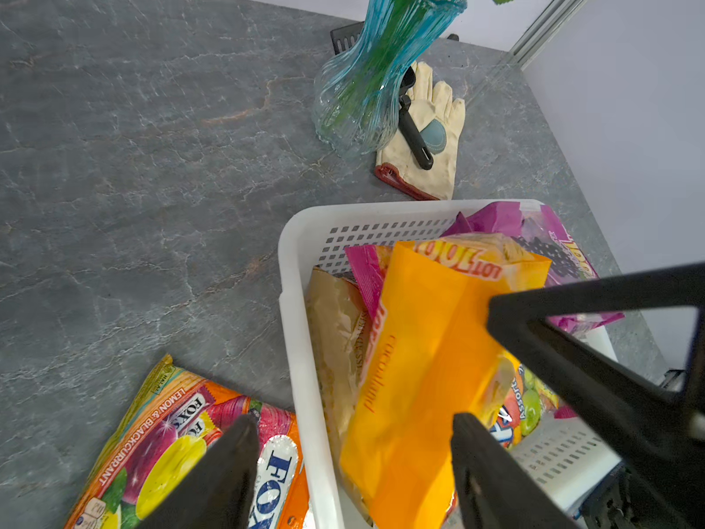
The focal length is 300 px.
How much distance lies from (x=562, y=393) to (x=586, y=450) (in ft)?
0.94

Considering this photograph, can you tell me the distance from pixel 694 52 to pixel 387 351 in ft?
2.35

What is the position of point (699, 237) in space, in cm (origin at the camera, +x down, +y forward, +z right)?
(-4.3, 50.4, 58.7)

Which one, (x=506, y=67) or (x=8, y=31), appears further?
(x=506, y=67)

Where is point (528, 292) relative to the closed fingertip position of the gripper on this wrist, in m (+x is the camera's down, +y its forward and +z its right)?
(-0.041, 0.003, 0.058)

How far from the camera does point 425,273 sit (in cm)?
13.3

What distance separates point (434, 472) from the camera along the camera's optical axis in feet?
0.46

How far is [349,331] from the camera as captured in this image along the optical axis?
0.26m

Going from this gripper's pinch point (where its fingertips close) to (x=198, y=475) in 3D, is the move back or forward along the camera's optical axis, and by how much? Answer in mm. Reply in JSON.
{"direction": "back", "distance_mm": 24}

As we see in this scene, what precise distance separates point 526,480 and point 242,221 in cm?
31.1

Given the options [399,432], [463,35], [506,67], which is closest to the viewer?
[399,432]

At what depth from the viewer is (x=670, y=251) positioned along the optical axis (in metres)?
0.54

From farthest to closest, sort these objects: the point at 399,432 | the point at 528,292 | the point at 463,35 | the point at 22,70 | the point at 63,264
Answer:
the point at 463,35
the point at 22,70
the point at 63,264
the point at 399,432
the point at 528,292

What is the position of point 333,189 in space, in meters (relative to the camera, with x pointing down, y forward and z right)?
(-0.089, 0.378, -0.025)

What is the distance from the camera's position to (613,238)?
0.60 metres

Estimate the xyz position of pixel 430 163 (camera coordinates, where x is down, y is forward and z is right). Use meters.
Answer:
(-0.135, 0.425, 0.112)

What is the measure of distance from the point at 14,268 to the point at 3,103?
148mm

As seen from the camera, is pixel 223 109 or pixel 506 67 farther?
pixel 506 67

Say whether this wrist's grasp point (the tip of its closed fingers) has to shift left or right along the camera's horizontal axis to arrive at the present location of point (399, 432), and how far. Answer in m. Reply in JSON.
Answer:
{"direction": "right", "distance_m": 0.024}

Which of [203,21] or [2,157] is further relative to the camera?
[203,21]

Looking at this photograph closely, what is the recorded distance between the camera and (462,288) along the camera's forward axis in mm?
122

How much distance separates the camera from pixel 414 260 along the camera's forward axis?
0.14 metres

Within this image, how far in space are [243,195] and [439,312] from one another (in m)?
0.27

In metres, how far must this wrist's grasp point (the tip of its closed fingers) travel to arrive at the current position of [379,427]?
0.07

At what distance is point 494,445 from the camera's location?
0.08 m

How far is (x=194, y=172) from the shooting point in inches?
12.39
